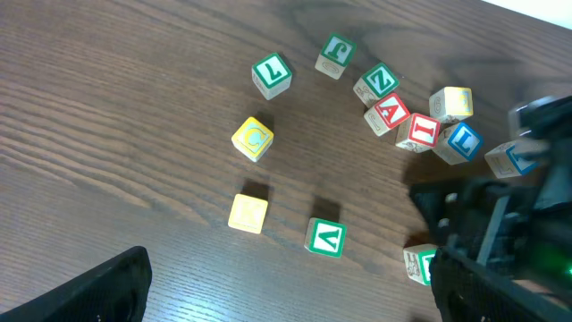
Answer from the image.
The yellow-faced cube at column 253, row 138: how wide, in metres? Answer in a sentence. For the yellow-faced cube at column 253, row 138, the width is 0.032 m.
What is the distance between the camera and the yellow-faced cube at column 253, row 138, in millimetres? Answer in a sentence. In this image, the depth of the yellow-faced cube at column 253, row 138 is roughly 274 mm.
